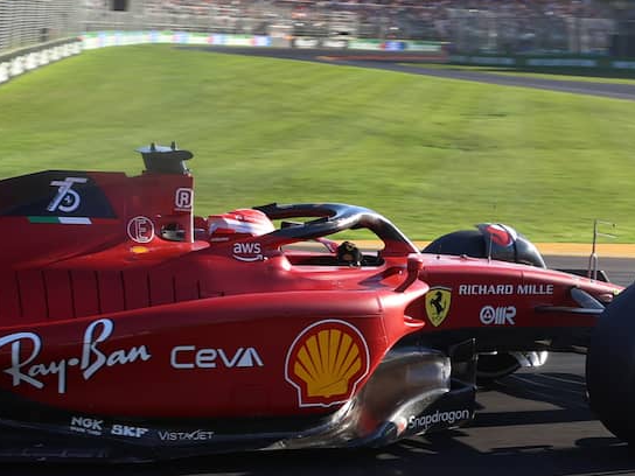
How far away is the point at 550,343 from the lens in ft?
20.5

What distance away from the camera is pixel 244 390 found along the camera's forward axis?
5.30 metres

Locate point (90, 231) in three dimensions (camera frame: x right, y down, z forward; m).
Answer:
(-1.00, -0.03, 5.43)

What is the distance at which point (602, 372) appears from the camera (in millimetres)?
5754

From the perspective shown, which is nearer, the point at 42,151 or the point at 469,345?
the point at 469,345

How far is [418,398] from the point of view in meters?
5.68

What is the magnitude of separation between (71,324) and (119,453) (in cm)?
56

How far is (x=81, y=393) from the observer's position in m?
5.05

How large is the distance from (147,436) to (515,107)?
23.3 m

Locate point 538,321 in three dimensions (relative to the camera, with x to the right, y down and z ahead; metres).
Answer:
(1.06, 0.40, 6.21)

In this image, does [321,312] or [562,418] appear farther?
[562,418]

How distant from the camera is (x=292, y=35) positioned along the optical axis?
68.1m

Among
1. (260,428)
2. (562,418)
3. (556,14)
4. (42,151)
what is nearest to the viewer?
(260,428)

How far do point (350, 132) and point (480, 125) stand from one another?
297cm

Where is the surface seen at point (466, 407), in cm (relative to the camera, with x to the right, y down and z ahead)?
(67, 77, 578)

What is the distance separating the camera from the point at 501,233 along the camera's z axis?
7226mm

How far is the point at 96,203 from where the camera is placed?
548 centimetres

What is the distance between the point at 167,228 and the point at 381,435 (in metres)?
1.32

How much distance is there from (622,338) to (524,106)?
22665 mm

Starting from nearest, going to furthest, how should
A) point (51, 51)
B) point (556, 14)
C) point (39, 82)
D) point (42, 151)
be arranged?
point (42, 151), point (39, 82), point (51, 51), point (556, 14)

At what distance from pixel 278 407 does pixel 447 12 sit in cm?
7385

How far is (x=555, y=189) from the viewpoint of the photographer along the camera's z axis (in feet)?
55.8

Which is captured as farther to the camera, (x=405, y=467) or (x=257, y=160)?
(x=257, y=160)
